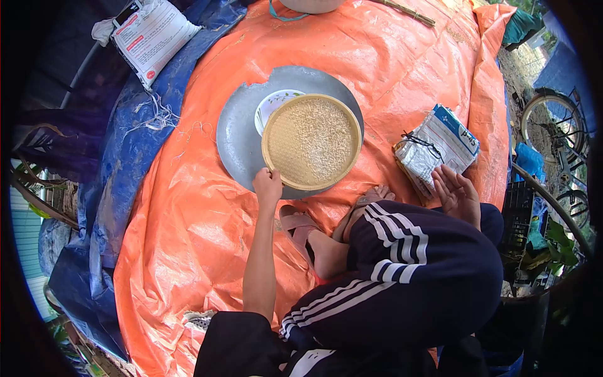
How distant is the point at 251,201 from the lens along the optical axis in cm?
62.0

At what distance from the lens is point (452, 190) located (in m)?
0.312

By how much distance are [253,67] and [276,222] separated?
590 mm

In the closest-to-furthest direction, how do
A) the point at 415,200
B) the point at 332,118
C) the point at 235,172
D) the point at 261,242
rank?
the point at 261,242 → the point at 332,118 → the point at 235,172 → the point at 415,200

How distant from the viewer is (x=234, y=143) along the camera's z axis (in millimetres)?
615

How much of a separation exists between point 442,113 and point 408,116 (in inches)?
7.09

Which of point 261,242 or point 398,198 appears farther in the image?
point 398,198

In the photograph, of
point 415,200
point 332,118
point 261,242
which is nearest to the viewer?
point 261,242

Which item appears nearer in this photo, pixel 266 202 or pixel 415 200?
pixel 266 202

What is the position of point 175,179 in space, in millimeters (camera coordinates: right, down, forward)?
(-493, -10, 595)

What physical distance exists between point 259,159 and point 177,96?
506 mm

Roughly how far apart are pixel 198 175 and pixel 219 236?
0.736 ft

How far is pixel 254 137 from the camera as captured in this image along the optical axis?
2.112 ft

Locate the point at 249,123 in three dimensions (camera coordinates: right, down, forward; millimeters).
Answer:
(-210, -207, 645)

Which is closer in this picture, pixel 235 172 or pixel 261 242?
pixel 261 242

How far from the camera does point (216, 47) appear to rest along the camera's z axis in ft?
2.178

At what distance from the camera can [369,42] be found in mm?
667

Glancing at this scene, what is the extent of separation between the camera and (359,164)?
631 mm

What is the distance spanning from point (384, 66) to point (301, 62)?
0.347 m

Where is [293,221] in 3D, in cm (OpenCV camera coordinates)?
(-4.4, 11.6, 56.3)

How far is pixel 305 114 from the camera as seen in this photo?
0.527 metres

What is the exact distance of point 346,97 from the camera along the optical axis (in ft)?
2.065

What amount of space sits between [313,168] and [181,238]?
21.69 inches
